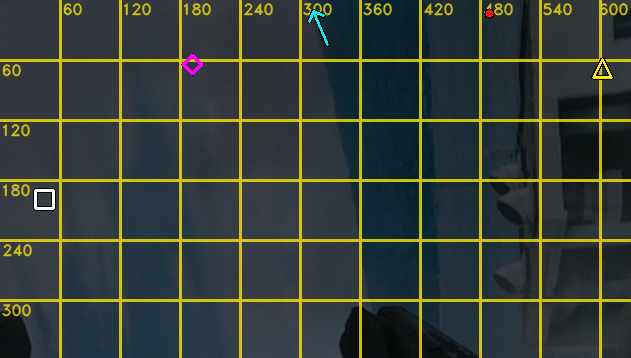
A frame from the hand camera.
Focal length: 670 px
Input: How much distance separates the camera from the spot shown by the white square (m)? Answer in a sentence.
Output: Seen from the camera, the spot shown by the white square lies at a depth of 0.247 metres.
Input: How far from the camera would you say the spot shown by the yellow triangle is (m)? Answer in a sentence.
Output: The z-distance from the camera to the spot shown by the yellow triangle is 0.228 metres.
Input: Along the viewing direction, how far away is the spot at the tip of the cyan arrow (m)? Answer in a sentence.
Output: The spot at the tip of the cyan arrow appears at a camera distance of 0.228 metres.
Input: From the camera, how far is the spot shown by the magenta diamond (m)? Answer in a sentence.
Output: Along the camera's viewing axis, the spot shown by the magenta diamond is 0.234 metres out.
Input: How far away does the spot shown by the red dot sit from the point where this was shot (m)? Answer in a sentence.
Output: Measured from the camera, the spot shown by the red dot is 0.227 metres away.
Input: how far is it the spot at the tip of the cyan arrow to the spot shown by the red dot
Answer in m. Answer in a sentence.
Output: The actual distance between the spot at the tip of the cyan arrow and the spot shown by the red dot is close to 0.057 metres.
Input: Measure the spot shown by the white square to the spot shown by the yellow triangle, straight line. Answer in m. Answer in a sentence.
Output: The spot shown by the yellow triangle lies at a distance from the spot shown by the white square of about 0.200 metres.
